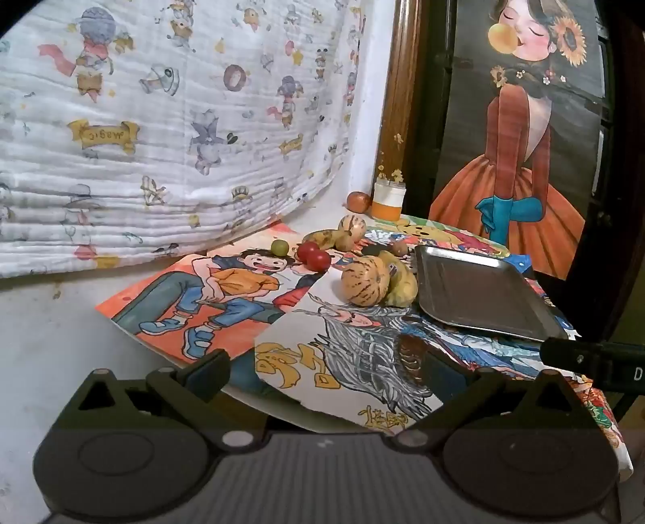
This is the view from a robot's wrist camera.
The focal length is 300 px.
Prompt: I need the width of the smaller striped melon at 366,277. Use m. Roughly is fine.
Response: 0.05 metres

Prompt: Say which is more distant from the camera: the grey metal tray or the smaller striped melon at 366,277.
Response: The grey metal tray

